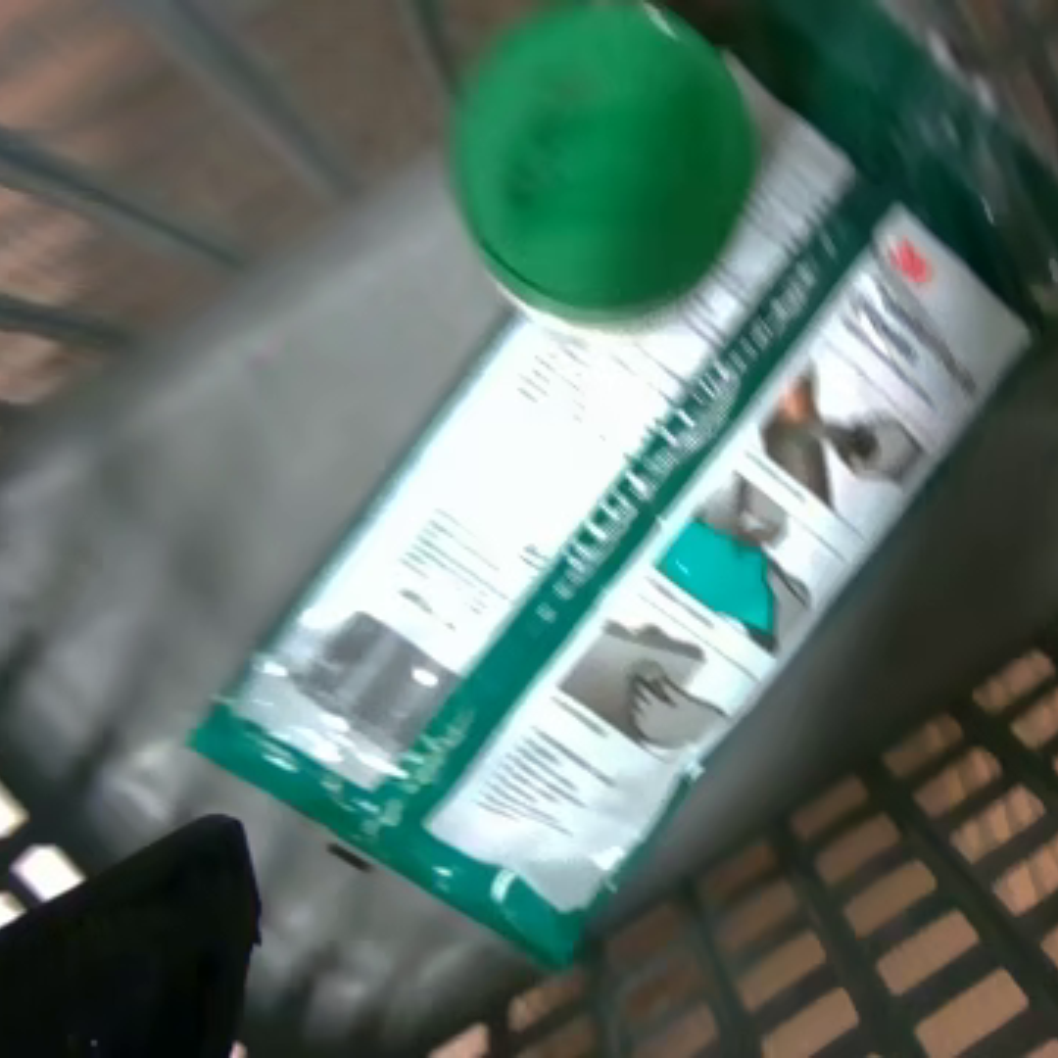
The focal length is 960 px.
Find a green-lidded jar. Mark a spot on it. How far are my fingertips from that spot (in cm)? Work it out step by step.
Where the fingertips would meet: at (664, 867), depth: about 9.5 cm
Green-lidded jar: at (603, 148), depth: about 20.3 cm
Ahead = object depth - fingertip depth = 20.3 - 9.5 = 10.8 cm
Right of the fingertips: about -1.4 cm
Down from the fingertips: about -11.5 cm
Total distance = sqrt(ahead^2 + right^2 + down^2) = sqrt(10.8^2 + (-1.4)^2 + (-11.5)^2) = 15.8 cm
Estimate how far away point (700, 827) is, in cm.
31.5
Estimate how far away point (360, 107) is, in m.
0.211
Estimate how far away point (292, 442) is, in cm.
28.4
